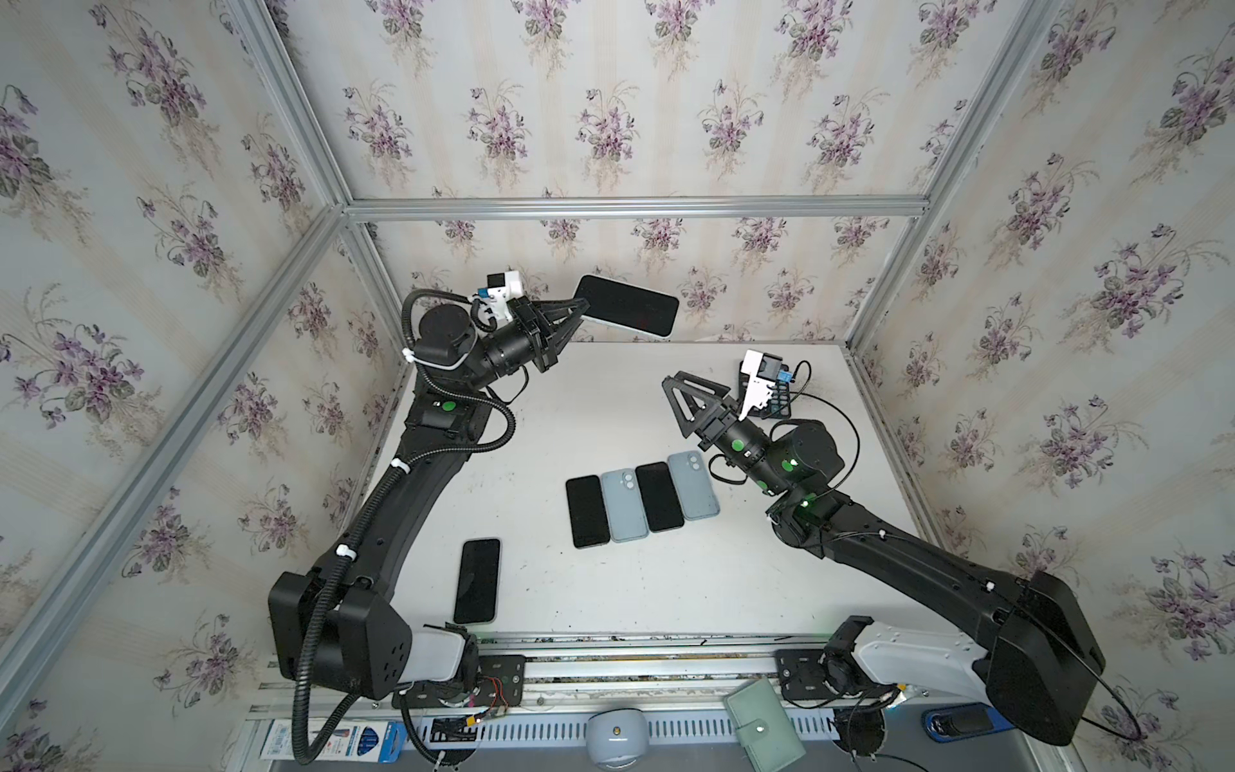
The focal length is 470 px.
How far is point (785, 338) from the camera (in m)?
1.292
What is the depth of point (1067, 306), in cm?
72.0
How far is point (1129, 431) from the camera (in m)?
0.636
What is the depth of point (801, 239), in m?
1.086
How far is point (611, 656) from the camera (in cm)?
77.6
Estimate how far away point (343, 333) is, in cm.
100.3
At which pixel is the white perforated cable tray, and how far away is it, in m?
(694, 726), 0.710 m
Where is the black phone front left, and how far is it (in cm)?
(476, 601), 80.7 cm
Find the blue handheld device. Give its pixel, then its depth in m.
(952, 724), 0.664 m
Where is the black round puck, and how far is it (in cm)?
(862, 727), 72.0 cm
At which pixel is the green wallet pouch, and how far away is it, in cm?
(758, 715), 70.8 cm
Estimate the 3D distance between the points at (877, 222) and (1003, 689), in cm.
91.9
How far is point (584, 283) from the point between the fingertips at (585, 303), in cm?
3.9
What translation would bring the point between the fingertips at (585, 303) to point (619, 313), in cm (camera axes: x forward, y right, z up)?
-0.4, 4.9, -1.4
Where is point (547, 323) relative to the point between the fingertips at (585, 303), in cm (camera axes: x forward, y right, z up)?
-4.2, -4.6, -3.3
